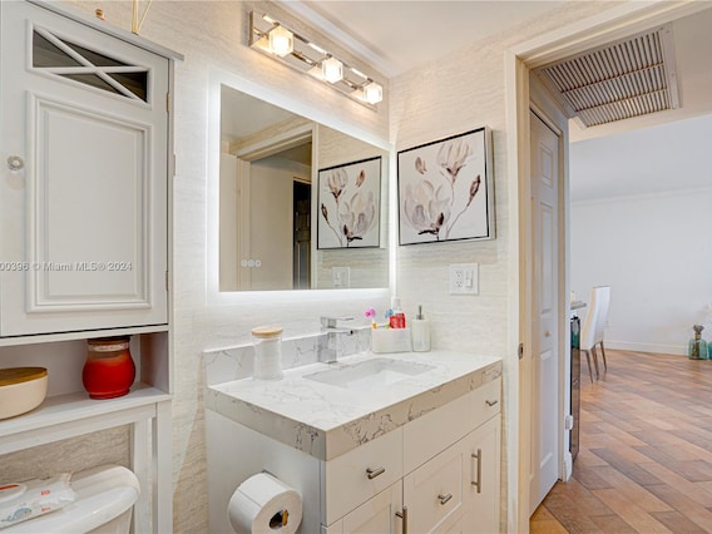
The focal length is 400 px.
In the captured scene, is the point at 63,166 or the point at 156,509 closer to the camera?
the point at 63,166

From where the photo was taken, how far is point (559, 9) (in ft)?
5.05

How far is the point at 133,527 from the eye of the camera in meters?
1.10

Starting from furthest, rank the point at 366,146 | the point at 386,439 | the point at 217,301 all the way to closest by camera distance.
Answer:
1. the point at 366,146
2. the point at 217,301
3. the point at 386,439

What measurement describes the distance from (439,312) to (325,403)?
0.91 metres

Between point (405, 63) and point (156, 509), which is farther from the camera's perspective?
point (405, 63)

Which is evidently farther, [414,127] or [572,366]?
[572,366]

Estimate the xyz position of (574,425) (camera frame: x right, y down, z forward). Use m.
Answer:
(1.41, 1.02, 2.50)

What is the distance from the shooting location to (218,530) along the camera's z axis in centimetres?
123

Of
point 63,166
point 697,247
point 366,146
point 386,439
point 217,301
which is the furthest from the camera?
point 697,247

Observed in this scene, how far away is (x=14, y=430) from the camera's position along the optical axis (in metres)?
0.83

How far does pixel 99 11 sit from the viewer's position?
3.36 ft

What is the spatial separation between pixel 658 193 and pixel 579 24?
5.53 meters

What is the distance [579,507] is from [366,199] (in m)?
1.93

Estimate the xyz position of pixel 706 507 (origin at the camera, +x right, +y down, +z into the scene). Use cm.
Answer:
(181, 124, 197)

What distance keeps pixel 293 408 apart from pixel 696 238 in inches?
261

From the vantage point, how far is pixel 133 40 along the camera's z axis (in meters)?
0.98

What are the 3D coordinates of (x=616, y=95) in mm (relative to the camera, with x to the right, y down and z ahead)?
(1495, -983, 2219)

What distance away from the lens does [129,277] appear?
3.20ft

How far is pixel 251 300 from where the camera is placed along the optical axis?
4.78 ft

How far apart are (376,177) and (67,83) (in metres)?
1.33

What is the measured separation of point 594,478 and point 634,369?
10.7ft

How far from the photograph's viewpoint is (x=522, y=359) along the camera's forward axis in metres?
1.63
